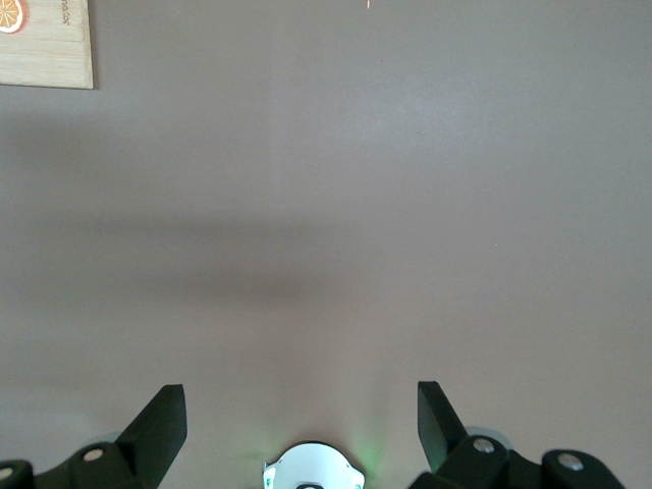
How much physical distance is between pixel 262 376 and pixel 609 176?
661 millimetres

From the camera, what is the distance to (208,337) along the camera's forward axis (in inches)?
27.40

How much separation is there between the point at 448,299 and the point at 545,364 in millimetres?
210

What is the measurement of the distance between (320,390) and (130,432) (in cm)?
62.9

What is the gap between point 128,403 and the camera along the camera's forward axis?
73.3cm

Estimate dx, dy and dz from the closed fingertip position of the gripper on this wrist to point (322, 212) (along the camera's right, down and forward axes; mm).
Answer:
(1, -114, 475)

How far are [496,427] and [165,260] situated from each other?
0.66 m

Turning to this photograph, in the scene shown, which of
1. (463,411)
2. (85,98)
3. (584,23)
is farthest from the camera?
(463,411)

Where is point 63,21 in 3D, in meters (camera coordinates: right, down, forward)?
(-0.397, -0.336, 0.586)

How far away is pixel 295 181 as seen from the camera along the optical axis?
63.0 cm

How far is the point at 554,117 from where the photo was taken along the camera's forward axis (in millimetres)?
592

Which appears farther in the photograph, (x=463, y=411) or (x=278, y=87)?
(x=463, y=411)

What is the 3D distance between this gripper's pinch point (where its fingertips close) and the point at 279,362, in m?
0.56

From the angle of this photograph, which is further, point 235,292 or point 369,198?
point 235,292

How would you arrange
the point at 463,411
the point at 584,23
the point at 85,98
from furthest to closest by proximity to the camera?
the point at 463,411
the point at 85,98
the point at 584,23

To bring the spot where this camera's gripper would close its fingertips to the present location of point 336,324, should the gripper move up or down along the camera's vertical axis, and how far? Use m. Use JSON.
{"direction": "down", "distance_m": 0.075}

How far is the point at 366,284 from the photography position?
2.171ft

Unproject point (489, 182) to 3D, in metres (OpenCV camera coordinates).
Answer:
(0.253, -0.099, 0.617)

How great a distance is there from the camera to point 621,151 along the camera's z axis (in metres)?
0.60

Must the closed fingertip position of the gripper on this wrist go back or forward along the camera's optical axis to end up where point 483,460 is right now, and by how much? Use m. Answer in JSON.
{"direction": "back", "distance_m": 0.065}

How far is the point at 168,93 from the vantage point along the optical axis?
0.61 meters

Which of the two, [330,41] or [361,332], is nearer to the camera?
[330,41]

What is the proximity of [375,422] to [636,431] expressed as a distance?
463 millimetres

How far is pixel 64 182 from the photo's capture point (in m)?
0.65

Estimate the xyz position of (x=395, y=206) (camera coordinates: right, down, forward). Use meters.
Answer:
(0.107, -0.064, 0.632)

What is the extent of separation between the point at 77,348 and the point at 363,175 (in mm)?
599

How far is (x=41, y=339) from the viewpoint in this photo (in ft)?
2.33
